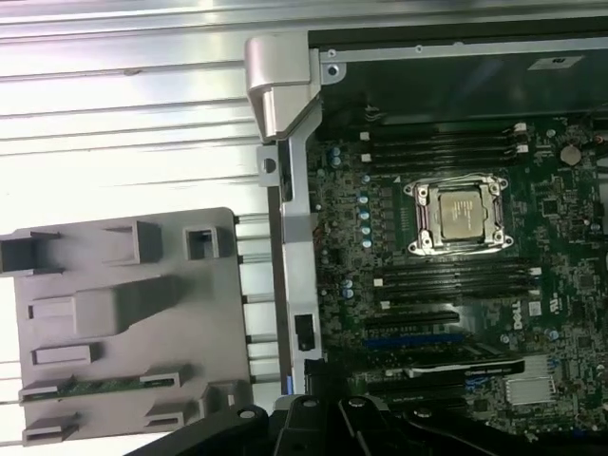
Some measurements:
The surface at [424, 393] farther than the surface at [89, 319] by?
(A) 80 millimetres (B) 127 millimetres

B

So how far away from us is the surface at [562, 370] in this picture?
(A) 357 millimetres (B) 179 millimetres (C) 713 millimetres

A

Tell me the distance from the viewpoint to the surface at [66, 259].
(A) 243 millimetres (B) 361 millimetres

B

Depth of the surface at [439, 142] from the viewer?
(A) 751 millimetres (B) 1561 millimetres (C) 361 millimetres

C

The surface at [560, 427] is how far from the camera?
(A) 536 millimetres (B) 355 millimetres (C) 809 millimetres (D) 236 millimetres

B

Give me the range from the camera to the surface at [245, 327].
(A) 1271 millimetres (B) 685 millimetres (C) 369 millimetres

C

